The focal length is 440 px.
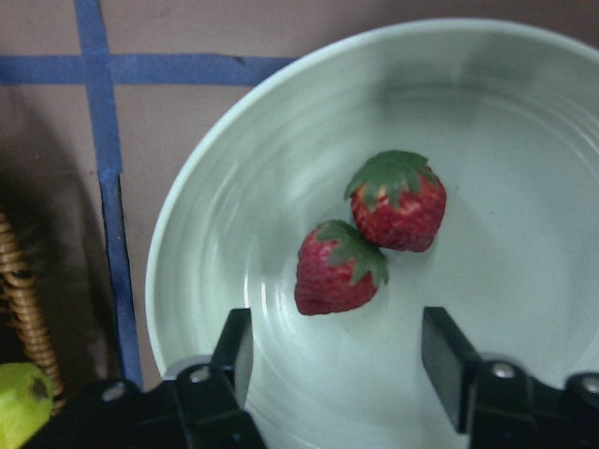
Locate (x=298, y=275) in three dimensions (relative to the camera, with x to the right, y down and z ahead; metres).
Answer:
(-0.003, 0.018, 0.151)

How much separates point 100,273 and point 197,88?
8.6 centimetres

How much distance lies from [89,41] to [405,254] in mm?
134

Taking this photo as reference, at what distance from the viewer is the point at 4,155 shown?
16.2 centimetres

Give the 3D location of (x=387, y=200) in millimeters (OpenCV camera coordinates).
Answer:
(24, -7, 132)

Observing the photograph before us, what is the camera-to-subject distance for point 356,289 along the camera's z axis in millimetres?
145

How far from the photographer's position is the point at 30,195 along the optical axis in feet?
0.549

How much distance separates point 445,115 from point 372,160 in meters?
0.028

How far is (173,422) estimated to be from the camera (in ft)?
0.304

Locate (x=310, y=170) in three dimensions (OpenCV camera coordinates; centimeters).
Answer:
(0.1, -1.8, 15.1)

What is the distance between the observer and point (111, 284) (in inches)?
7.08

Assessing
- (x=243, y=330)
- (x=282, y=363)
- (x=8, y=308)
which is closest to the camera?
(x=243, y=330)

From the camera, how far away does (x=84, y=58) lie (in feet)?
0.493

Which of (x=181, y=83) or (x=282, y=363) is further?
(x=282, y=363)

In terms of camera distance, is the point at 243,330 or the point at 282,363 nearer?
the point at 243,330

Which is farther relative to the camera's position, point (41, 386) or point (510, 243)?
point (510, 243)

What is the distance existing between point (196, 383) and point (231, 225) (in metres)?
0.066

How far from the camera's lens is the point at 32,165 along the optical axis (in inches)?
6.43

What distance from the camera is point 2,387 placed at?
0.133 metres

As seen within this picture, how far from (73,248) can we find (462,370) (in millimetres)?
150

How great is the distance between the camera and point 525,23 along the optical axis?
0.466 feet

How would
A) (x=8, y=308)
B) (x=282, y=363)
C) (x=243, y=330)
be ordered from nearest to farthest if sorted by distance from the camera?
(x=243, y=330), (x=8, y=308), (x=282, y=363)
